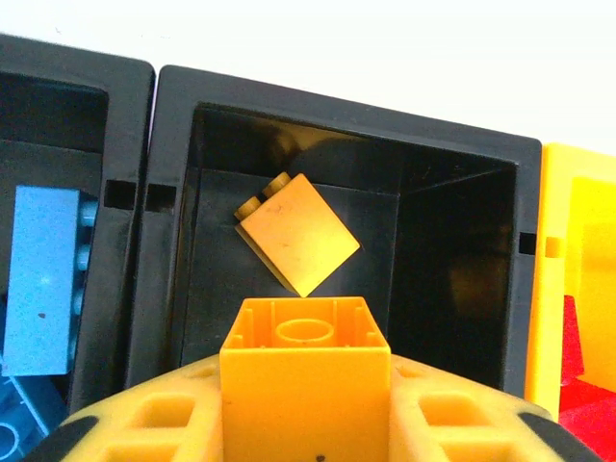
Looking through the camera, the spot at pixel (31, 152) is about 154 mm away.
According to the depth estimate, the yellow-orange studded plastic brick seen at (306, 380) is 68 mm from the camera.
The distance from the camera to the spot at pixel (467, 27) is 210 mm.
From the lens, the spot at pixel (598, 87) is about 232 mm away.
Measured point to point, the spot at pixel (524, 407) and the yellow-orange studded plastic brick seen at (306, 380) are 38 mm apart.
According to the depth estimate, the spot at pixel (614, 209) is 173 mm from the camera.
